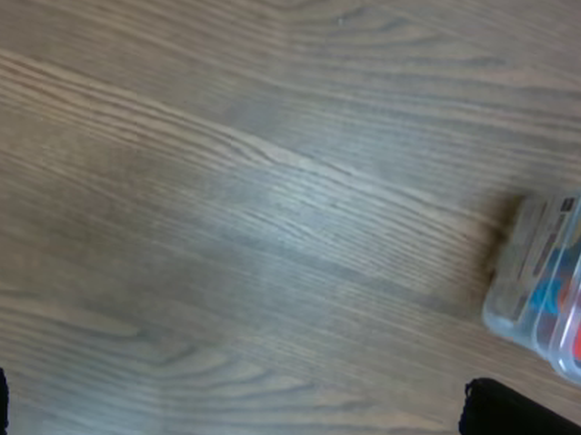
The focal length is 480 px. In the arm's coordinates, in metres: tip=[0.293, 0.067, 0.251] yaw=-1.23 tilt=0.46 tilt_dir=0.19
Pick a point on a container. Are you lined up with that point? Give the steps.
Container: pixel (569, 224)
Spot straight below the gripper: (205, 270)
Gap right in the image ≈ 0.225 m
Gap up in the image ≈ 0.036 m
Image right, in the arm's axes = (cos(yaw), sin(yaw)) = (cos(-1.23), sin(-1.23)) = (0.334, -0.942)
Image up, in the arm's axes = (-sin(yaw), cos(yaw)) = (0.942, 0.334)
Move = gap right × image right + gap up × image up = 0.225 × (0.334, -0.942) + 0.036 × (0.942, 0.334) = (0.109, -0.200) m
New position = tip + move = (0.293, 0.067) + (0.109, -0.200) = (0.402, -0.133) m
Distance to move = √(0.109² + (-0.200)²) = 0.228 m
Lined up (within 0.02 m)? 0.228 ≥ 0.02, so no
